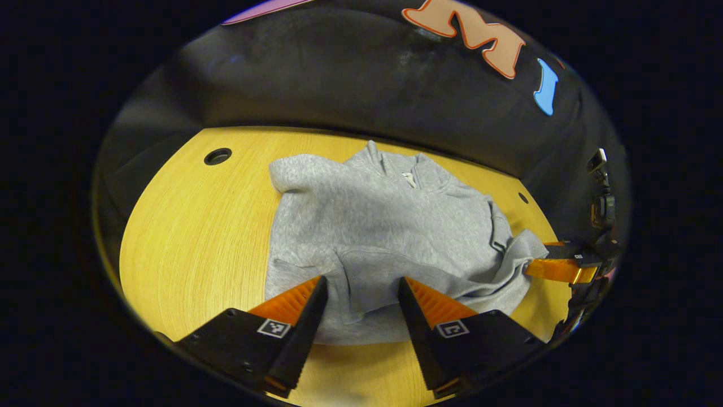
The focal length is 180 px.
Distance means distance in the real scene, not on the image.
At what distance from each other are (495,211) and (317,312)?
1.079 feet

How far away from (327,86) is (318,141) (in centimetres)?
12.2

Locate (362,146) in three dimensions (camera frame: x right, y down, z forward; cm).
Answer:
(0.2, -13.3, 32.5)

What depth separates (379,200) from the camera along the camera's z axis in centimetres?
20.7

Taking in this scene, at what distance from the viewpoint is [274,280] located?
126 millimetres

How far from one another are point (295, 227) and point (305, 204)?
27 mm

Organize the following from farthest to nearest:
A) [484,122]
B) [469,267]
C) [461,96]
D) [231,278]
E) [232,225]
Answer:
[484,122] → [461,96] → [469,267] → [232,225] → [231,278]

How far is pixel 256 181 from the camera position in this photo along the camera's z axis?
203mm

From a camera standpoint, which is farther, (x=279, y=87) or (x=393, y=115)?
(x=393, y=115)

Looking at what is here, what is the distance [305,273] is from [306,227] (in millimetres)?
49

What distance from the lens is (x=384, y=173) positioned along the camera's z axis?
270mm

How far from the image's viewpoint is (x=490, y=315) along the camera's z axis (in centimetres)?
6.1

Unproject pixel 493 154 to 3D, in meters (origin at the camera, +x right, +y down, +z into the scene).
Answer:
(0.389, -0.180, 0.406)

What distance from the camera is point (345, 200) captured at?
0.615 ft

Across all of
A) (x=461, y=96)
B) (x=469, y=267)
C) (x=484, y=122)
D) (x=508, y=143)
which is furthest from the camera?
(x=508, y=143)

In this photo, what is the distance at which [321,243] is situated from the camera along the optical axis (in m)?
0.162

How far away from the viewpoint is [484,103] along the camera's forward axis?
0.271m

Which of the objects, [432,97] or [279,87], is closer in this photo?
[279,87]

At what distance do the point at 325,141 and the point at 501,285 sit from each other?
0.378m

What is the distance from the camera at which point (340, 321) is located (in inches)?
4.73

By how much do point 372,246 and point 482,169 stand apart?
1.478 feet

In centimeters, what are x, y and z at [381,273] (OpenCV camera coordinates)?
(1.8, 6.6, 15.3)

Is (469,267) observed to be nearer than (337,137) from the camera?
Yes
